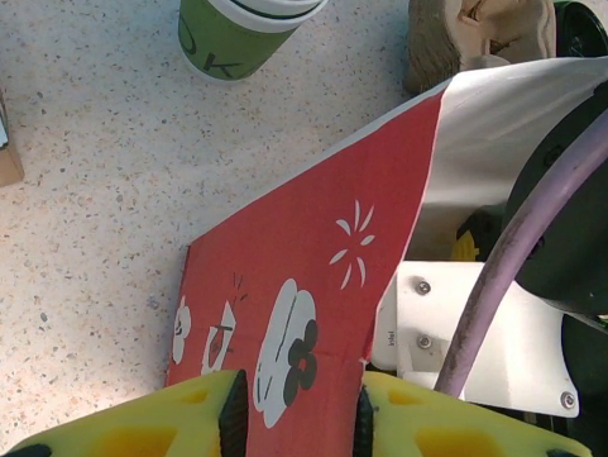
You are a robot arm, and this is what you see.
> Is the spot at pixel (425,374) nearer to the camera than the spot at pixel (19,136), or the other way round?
the spot at pixel (425,374)
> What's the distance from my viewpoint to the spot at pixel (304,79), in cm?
38.9 cm
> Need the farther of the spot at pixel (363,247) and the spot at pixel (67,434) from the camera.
the spot at pixel (363,247)
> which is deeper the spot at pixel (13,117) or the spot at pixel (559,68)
the spot at pixel (13,117)
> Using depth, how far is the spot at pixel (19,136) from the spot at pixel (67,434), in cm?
29.1 cm
